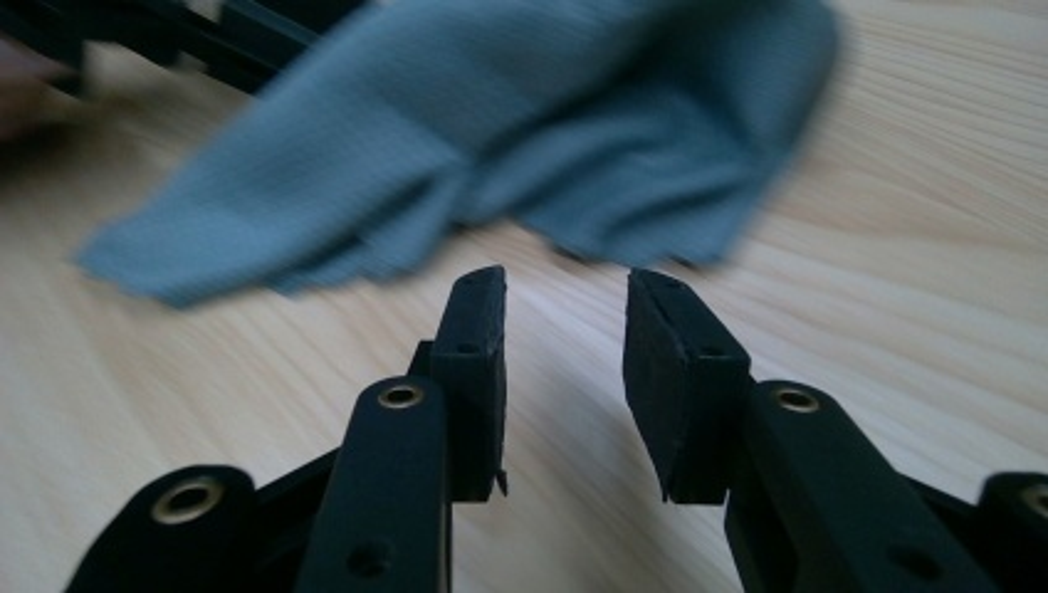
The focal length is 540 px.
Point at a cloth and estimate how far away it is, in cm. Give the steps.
Location: (594, 117)
Edges: (190, 161), (811, 109)
Size in pixels = √((811 − 190)² + (161 − 109)²) = 623 px
Actual size ≈ 18.2 cm
Distance from the camera = focal length × actual size / size in pixels = 540 × 18.2 / 623 = 15.8 cm
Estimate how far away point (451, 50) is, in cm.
13.7
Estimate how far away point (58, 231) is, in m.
0.175
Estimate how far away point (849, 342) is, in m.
0.122
